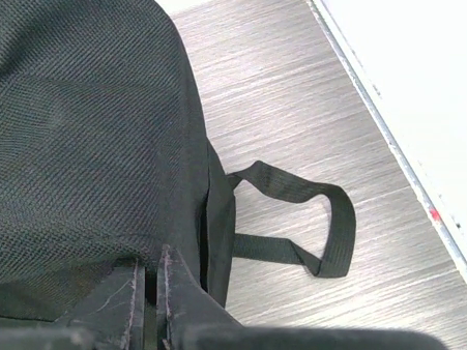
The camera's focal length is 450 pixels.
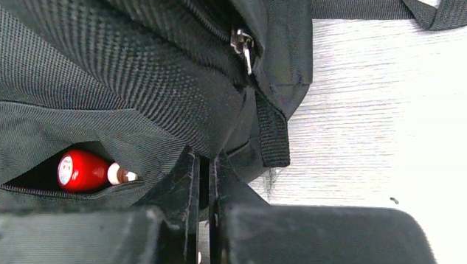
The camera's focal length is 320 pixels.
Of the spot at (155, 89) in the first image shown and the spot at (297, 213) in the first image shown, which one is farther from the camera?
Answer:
spot at (297, 213) in the first image shown
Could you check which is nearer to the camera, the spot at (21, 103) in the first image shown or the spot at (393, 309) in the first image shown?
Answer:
spot at (21, 103) in the first image shown
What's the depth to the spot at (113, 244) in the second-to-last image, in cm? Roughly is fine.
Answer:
12
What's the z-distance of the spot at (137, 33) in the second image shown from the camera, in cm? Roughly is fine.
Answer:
7
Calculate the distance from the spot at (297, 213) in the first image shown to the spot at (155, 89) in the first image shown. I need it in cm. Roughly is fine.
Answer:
33
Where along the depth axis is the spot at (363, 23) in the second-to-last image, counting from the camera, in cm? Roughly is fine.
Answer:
54
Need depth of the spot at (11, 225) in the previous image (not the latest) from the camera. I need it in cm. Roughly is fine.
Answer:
11
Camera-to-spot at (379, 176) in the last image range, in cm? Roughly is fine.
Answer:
26
